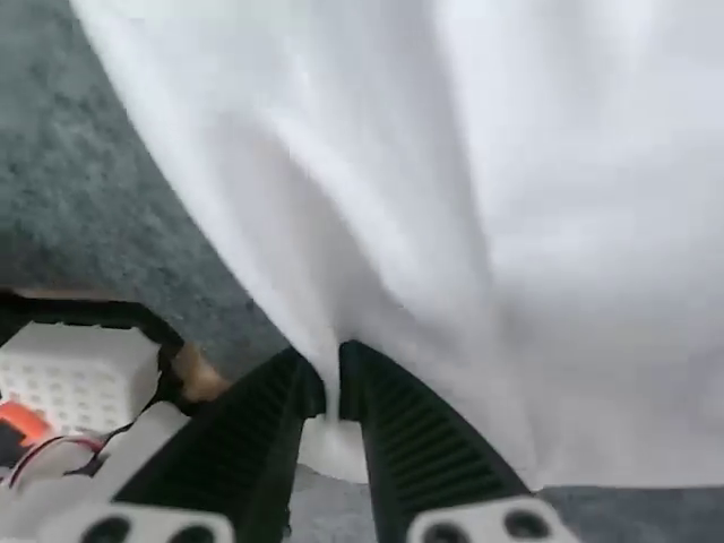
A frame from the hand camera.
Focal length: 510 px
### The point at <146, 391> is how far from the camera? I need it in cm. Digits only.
16.5

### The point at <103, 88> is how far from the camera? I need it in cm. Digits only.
10.7

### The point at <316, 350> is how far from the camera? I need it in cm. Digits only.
12.7

